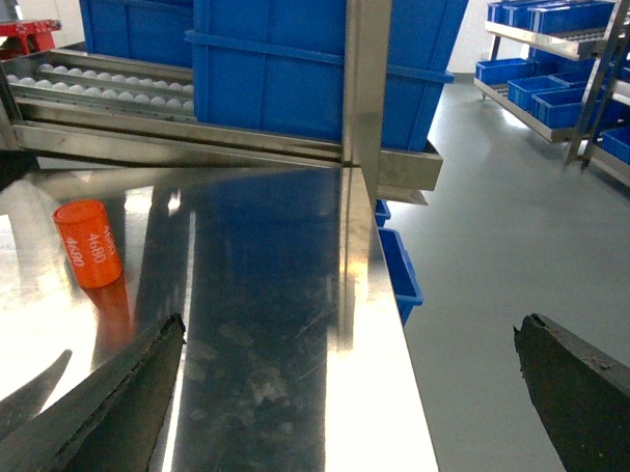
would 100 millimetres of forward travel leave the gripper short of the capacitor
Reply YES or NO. YES
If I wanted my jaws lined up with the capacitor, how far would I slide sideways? left 237 millimetres
